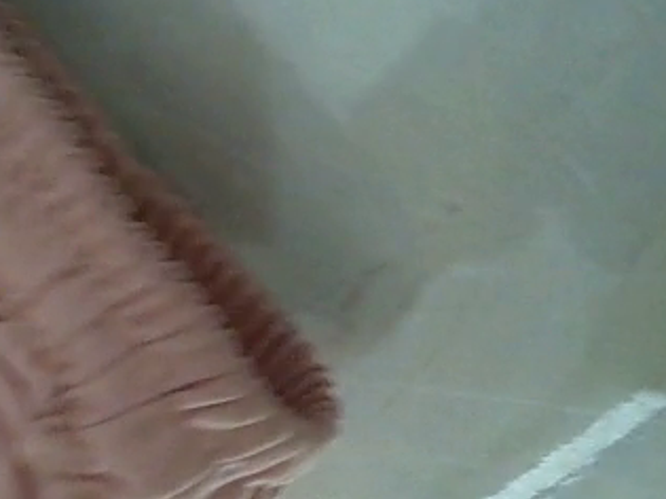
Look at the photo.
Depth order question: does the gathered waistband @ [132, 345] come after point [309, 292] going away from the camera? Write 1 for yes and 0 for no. 0
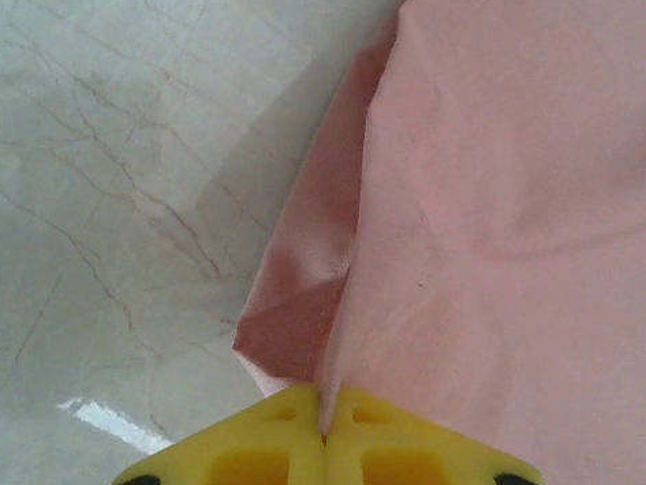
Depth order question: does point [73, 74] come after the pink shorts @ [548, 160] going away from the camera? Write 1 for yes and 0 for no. 0
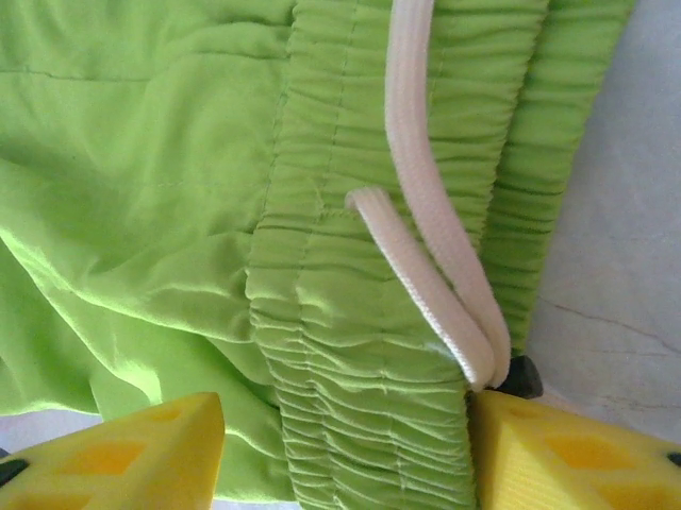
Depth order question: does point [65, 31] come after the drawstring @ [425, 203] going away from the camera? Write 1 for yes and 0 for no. 1
